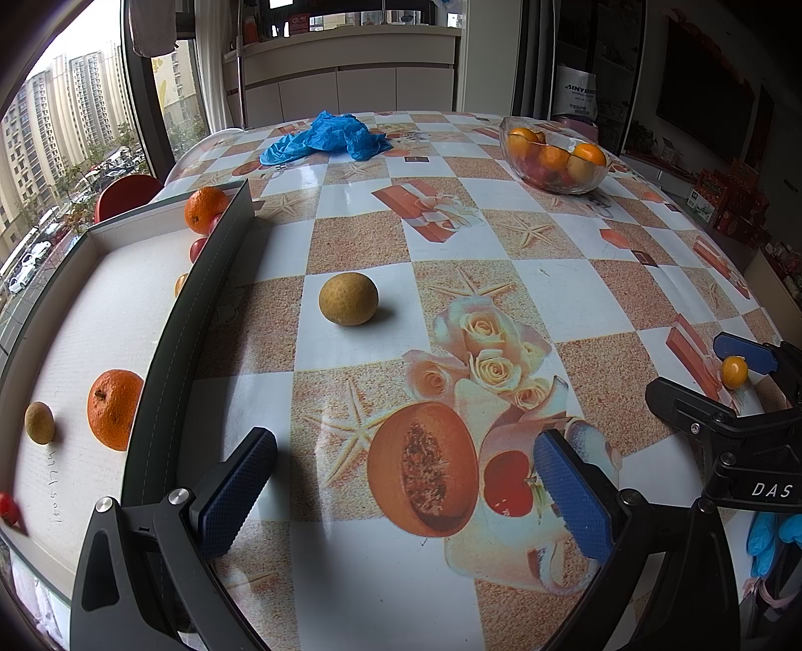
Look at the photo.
[request] Can I get the width of the brown round fruit at pixel (349, 297)? Answer in a sentence.
[reply] The brown round fruit at pixel (349, 297) is approximately 1.1 inches in width.
[request] What's the distance from my viewpoint to the big orange at pixel (210, 200)? Answer in a sentence.
[reply] Looking through the camera, the big orange at pixel (210, 200) is about 7.1 inches away.
[request] How far is the brown round fruit at pixel (349, 297) from me, looking through this camera? Answer in a sentence.
[reply] In this image, the depth of the brown round fruit at pixel (349, 297) is roughly 5.2 inches.
[request] what depth is the blue cloth at pixel (330, 132) at
Answer in a sentence.
[reply] Looking through the camera, the blue cloth at pixel (330, 132) is about 11.5 inches away.
